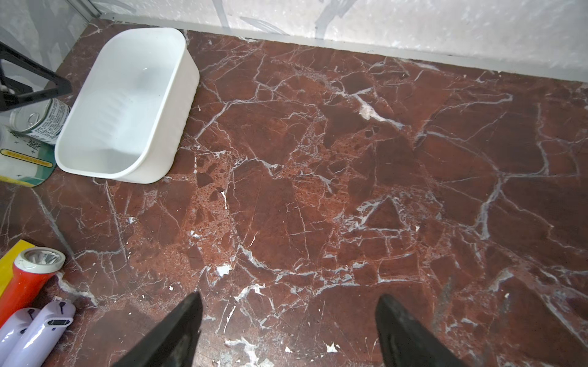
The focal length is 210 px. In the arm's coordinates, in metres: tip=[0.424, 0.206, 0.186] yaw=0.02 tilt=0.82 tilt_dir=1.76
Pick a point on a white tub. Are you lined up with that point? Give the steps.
White tub: at (123, 127)
Going straight down, the gripper lands at: (312, 278)
Error right in the picture ≈ -0.340 m
Error up in the picture ≈ 0.235 m
Picture right, in the arm's axes = (cos(yaw), sin(yaw)) = (cos(0.02), sin(0.02)) = (1.000, 0.020)
Picture up, in the arm's axes = (-sin(yaw), cos(yaw)) = (-0.020, 1.000)
Move = error right × picture right + error up × picture up = -0.340 × (1.000, 0.020) + 0.235 × (-0.020, 1.000) = (-0.345, 0.228) m
Goal = tip + move = (0.424, 0.206) + (-0.345, 0.228) = (0.079, 0.434) m
Distance to move = √((-0.345)² + 0.228²) = 0.414 m
Lined up (within 0.02 m)? 0.414 ≥ 0.02, so no
